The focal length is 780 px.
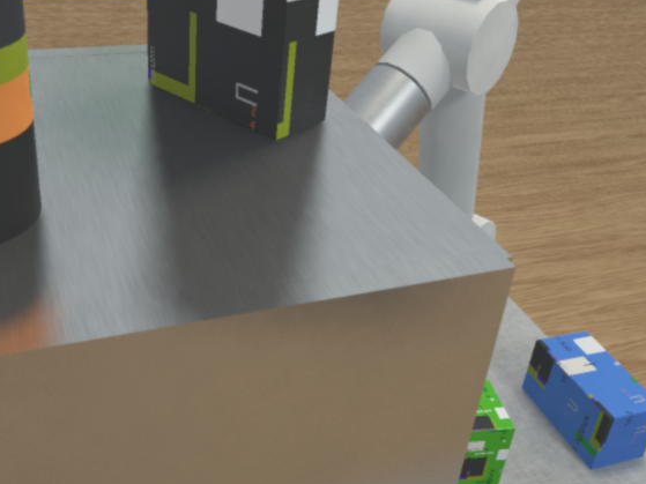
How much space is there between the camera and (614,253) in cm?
248.0

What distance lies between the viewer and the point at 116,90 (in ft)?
1.375

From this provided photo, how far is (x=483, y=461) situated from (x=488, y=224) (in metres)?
0.315

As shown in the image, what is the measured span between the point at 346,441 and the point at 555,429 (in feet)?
2.038

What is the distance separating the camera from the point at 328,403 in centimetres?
30.5

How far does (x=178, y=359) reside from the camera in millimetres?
263

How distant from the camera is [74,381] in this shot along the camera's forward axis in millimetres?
250

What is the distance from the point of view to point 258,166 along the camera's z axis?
0.358m

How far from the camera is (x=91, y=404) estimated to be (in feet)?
0.847

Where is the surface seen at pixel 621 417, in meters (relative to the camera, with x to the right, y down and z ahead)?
(0.298, 0.175, 0.799)

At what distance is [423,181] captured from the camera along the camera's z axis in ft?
1.186

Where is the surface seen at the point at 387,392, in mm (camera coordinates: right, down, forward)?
(26, 60, 316)

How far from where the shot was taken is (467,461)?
633 millimetres

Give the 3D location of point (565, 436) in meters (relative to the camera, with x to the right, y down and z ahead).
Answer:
(0.262, 0.210, 0.863)
